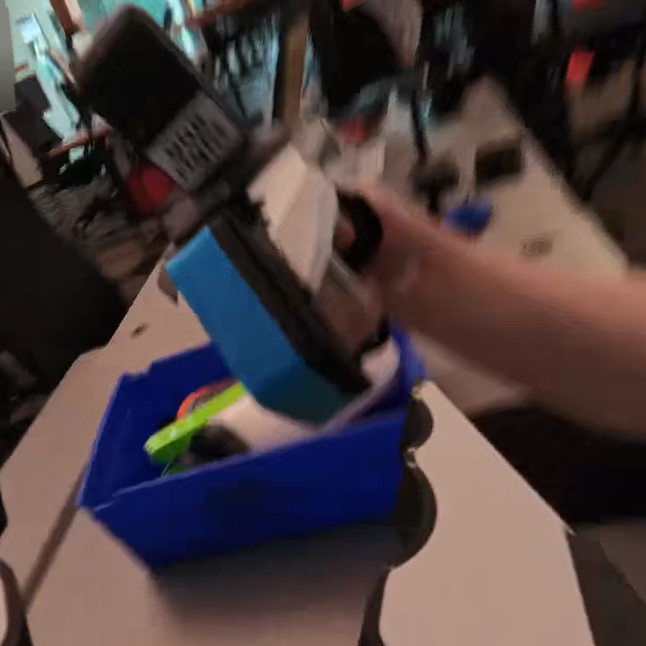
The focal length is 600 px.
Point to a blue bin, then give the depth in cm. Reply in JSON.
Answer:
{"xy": [247, 498], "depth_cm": 44.6}

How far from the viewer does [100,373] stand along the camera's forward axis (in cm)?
88.2

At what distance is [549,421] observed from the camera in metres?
0.493

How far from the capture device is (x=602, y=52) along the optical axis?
2.278m

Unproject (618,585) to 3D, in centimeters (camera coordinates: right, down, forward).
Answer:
(3.8, 3.6, 8.3)

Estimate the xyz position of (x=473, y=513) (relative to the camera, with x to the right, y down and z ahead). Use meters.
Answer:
(0.022, 0.030, 0.093)

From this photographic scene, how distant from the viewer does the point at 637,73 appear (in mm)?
2347

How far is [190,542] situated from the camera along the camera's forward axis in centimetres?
46.7

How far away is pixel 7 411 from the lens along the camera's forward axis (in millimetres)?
2511

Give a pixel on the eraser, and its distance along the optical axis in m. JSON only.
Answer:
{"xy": [251, 336], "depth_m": 0.146}

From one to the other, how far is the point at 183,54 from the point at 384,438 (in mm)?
267

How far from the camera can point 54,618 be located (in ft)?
1.516

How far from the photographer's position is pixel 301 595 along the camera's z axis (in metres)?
0.423
